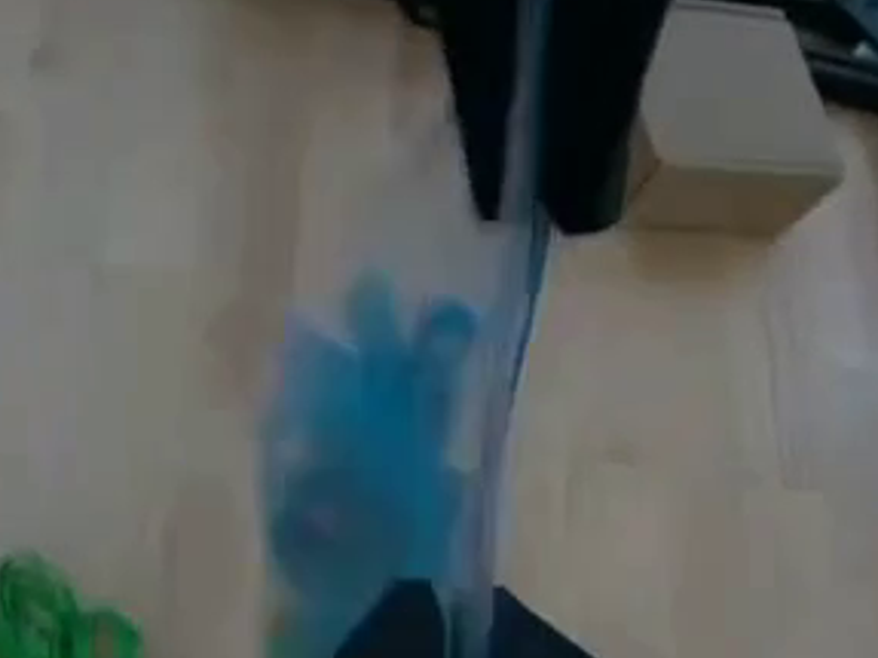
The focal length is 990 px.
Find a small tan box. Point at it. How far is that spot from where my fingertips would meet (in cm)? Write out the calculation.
Where the fingertips would meet: at (442, 623), depth ≈ 10.9 cm
Small tan box: at (738, 163), depth ≈ 47.3 cm
Forward = object depth − fingertip depth = 47.3 − 10.9 = 36.4 cm
Right of the fingertips ≈ 17.8 cm
Down from the fingertips ≈ -15.8 cm
Total distance = √(forward² + right² + down²) = √(36.4² + 17.8² + (-15.8)²) = 43.5 cm
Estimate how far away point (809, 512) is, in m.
0.47
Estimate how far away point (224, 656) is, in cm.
37.6
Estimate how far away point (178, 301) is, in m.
0.43
